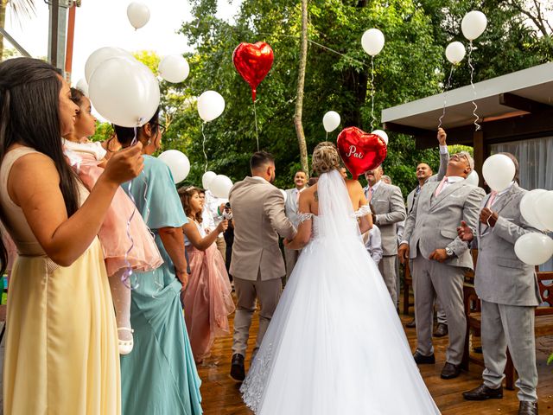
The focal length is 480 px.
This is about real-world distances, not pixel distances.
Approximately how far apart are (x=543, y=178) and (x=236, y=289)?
5.80 metres

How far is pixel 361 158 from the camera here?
4289 millimetres

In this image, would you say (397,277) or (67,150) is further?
(397,277)

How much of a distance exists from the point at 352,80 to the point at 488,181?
10.3m

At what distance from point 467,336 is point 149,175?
3.44m

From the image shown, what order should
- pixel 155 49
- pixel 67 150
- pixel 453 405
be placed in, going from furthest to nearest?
1. pixel 155 49
2. pixel 453 405
3. pixel 67 150

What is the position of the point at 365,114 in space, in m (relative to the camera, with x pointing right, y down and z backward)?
(2.18, -2.27, -11.66)

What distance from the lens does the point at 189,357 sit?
8.52 feet

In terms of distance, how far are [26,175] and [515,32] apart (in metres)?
16.3

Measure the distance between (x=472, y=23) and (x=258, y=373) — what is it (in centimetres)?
454

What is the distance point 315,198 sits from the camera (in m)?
3.91

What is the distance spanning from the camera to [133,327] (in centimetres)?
242

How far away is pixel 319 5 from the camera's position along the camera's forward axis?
1148 cm

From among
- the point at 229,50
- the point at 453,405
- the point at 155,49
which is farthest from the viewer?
the point at 155,49

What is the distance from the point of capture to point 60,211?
134 centimetres

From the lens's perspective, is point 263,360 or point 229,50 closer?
point 263,360

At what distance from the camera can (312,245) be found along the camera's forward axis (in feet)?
12.6

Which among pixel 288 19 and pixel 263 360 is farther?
pixel 288 19

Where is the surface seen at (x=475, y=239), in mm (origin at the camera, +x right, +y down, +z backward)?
(2238, 364, -5363)

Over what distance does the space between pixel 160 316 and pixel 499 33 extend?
15.1 m

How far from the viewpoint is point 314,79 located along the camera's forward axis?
13195 mm

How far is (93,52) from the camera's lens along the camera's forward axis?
2557 millimetres

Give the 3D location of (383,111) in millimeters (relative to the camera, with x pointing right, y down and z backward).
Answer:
(1986, -1777, -8883)
